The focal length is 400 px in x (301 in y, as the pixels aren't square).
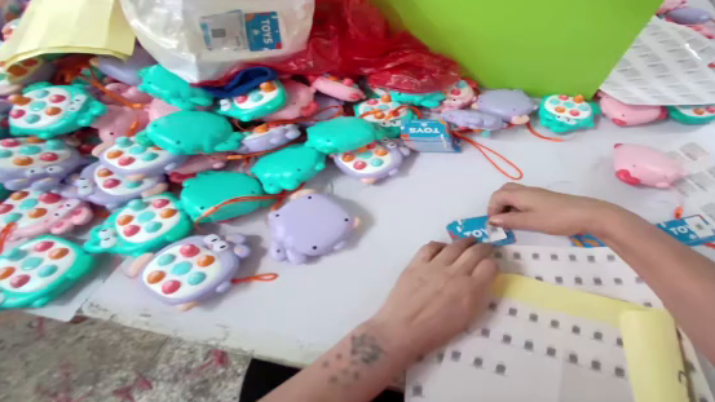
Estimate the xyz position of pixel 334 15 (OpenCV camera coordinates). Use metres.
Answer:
(-0.033, -0.333, 0.499)

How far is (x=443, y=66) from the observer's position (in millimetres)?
518

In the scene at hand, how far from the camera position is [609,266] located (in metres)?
0.424

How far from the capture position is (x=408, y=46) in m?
0.517

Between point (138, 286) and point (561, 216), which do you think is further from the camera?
point (138, 286)

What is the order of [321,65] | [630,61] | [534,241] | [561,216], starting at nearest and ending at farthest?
[561,216] → [534,241] → [321,65] → [630,61]

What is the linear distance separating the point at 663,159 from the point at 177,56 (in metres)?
0.610

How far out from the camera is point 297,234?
17.72 inches

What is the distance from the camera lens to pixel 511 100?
0.532 m

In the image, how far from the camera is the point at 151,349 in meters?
1.190

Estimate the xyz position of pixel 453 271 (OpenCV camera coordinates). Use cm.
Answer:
(9.0, 8.2, 38.5)

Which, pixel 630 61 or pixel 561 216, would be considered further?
pixel 630 61

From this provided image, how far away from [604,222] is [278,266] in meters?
0.323

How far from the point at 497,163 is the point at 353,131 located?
0.638 feet

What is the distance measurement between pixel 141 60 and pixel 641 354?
2.180 ft

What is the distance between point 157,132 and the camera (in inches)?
18.58

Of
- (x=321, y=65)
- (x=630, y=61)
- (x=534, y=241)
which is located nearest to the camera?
(x=534, y=241)

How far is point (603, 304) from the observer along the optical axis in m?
0.403

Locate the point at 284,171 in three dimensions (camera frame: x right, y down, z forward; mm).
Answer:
(-80, -48, 486)

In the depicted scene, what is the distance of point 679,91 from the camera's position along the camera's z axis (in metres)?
0.500

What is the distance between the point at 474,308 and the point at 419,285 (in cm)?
5.6

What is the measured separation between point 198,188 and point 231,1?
0.903 feet
